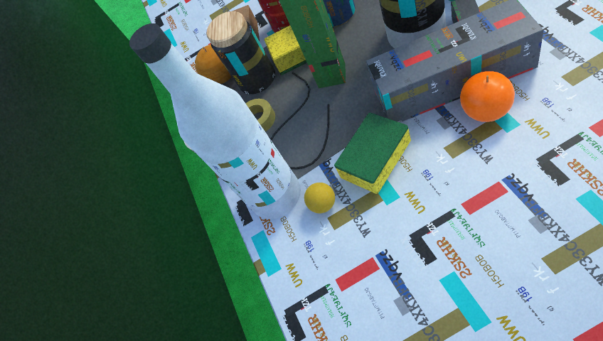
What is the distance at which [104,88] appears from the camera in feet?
4.389

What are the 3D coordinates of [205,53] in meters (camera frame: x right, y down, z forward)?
(-0.155, -0.189, 0.728)

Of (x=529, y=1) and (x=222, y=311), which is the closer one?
(x=529, y=1)

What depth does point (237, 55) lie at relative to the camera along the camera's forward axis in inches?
25.79

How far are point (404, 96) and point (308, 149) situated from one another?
0.156 m

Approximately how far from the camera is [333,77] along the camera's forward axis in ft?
2.206

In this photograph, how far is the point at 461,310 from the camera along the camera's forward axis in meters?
0.477

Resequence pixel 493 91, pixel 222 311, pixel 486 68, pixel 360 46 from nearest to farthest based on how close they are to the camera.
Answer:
1. pixel 493 91
2. pixel 486 68
3. pixel 360 46
4. pixel 222 311

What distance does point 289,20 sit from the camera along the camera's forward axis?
58.2 cm

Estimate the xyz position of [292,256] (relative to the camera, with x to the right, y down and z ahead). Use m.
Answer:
(-0.011, 0.109, 0.571)

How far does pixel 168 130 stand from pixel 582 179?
152.2 centimetres

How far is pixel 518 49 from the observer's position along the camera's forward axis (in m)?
0.553

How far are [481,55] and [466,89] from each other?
4.4 cm

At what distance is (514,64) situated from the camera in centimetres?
57.4

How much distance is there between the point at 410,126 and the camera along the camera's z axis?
0.610 metres

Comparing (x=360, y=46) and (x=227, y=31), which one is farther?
(x=360, y=46)

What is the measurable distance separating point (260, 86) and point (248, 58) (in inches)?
2.34

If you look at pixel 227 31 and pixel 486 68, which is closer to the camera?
pixel 486 68

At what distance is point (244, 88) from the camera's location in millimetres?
721

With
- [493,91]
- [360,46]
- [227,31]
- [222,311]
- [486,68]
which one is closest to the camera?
[493,91]

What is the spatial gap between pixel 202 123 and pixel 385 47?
368 mm

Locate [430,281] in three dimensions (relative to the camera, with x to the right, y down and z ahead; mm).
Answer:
(144, 124, 502)

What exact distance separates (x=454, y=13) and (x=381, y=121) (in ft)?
0.672
